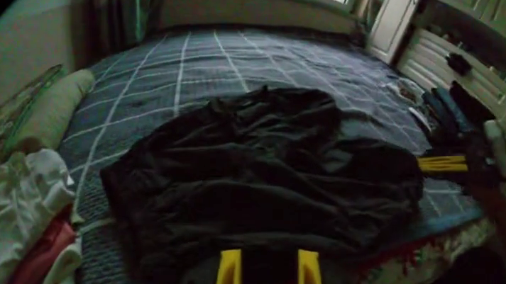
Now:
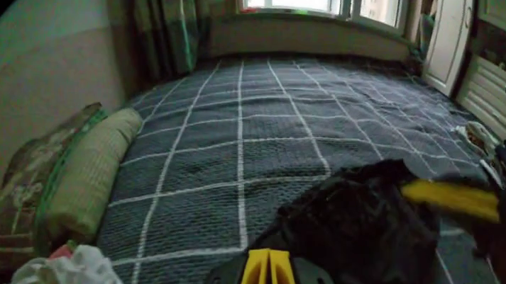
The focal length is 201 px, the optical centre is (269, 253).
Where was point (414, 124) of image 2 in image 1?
[344, 77]
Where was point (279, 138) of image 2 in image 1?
[212, 79]
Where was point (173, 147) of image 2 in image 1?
[121, 94]
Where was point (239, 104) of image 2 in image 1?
[181, 61]
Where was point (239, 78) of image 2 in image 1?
[184, 44]
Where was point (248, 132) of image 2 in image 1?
[186, 77]
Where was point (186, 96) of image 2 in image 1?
[134, 61]
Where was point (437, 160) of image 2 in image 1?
[361, 101]
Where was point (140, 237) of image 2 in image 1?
[89, 151]
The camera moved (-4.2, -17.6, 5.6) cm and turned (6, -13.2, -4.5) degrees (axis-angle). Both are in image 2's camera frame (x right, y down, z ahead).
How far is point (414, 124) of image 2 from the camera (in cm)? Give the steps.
Match in image 1: (344, 77)
Lens distortion: too large to triangulate
Depth ≈ 61.8 cm
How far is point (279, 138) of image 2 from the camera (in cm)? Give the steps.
Match in image 1: (212, 79)
Lens distortion: too large to triangulate
Depth ≈ 46.8 cm
